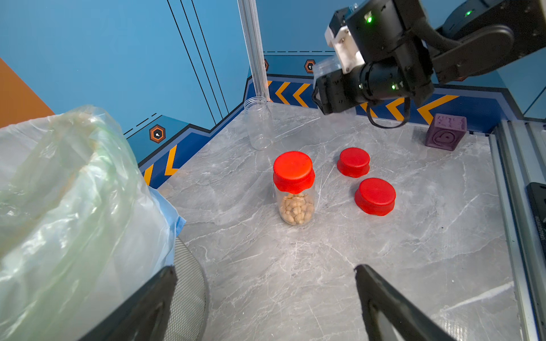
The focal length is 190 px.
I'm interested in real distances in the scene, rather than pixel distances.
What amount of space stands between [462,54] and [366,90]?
110mm

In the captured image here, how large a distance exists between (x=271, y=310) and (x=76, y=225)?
0.286 m

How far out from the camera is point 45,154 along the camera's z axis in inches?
8.76

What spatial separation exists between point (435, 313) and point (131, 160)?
41.8cm

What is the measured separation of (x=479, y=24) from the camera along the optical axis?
191 millimetres

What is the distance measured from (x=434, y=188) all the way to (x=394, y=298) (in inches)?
17.25

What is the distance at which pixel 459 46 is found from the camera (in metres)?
0.192

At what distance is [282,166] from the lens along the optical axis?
1.041 ft

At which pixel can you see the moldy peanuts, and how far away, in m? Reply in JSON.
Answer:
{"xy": [296, 210], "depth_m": 0.350}

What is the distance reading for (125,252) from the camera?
0.156m

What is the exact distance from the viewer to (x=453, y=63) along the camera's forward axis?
0.660 feet

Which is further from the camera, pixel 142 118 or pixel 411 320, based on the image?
pixel 142 118

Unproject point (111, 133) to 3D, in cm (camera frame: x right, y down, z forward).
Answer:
(-13.8, -2.8, 17.0)

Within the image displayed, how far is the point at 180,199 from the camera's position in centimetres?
49.1

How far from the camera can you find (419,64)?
0.233m

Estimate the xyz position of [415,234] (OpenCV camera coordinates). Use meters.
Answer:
(0.265, 0.112, 0.340)

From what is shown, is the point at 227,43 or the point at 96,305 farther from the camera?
the point at 227,43

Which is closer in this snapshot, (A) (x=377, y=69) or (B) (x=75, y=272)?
(B) (x=75, y=272)
